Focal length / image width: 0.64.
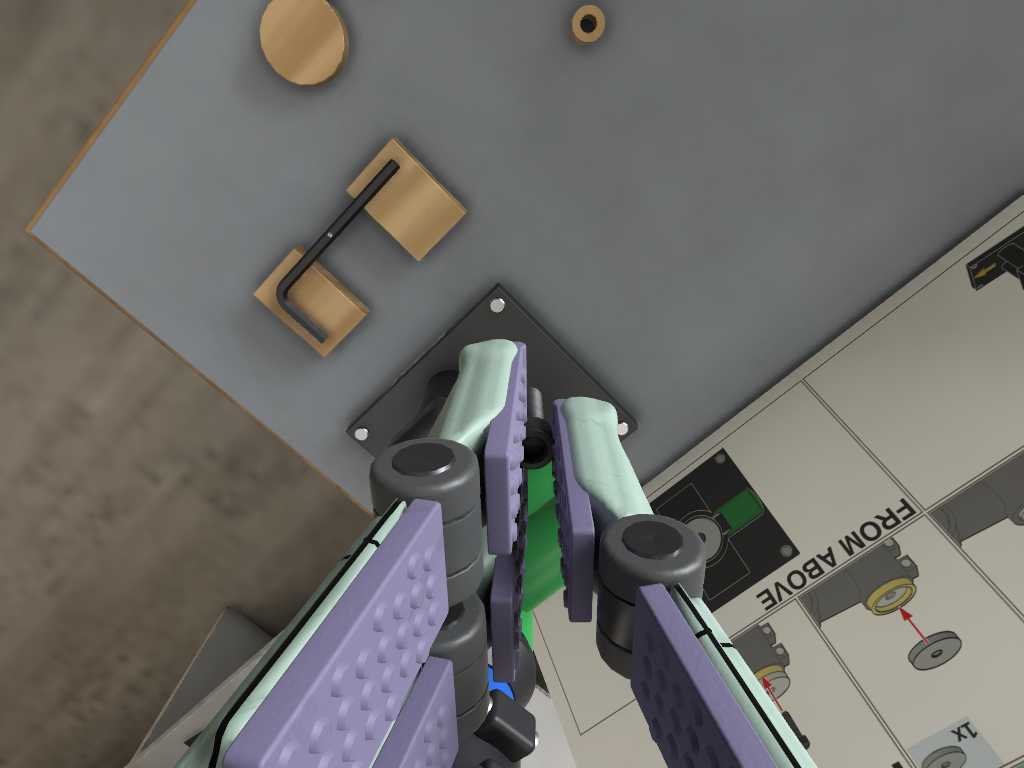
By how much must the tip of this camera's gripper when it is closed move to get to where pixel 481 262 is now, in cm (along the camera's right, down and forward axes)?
(-2.1, -8.0, 21.1)

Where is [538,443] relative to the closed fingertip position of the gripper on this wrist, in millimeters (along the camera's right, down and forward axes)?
(0, -5, 13)

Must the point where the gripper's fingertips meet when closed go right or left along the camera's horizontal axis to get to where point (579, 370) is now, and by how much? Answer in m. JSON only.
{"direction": "right", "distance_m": 0.030}

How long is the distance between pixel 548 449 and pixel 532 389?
0.084 ft

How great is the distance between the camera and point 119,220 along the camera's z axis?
340mm

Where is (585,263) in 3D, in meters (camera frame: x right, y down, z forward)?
(0.038, -0.062, 0.341)

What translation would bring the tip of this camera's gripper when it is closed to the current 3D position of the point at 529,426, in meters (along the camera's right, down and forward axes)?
(-0.002, -0.009, 0.009)

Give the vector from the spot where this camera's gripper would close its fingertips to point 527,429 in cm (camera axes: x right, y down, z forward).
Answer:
(-0.2, -0.8, 0.8)

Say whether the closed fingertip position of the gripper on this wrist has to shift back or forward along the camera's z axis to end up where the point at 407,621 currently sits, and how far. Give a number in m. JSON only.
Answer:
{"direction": "back", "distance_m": 0.055}

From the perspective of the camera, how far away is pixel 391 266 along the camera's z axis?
0.34 m

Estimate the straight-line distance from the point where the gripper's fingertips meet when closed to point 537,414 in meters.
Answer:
0.02

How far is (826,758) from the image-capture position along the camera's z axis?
27.9 centimetres

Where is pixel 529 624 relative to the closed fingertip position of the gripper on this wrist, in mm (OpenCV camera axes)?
(0, 61, 87)

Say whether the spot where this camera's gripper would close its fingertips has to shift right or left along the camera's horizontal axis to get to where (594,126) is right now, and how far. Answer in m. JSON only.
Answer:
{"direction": "right", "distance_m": 0.034}

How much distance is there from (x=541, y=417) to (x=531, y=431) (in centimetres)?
1.3

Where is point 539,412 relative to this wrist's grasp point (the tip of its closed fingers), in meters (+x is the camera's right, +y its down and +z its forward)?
(0.001, -0.011, 0.021)

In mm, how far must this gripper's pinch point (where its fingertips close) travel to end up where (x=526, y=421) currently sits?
15

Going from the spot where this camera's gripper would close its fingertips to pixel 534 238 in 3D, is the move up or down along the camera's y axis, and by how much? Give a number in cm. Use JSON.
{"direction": "up", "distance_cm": 9.1}

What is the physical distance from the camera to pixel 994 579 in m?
0.27
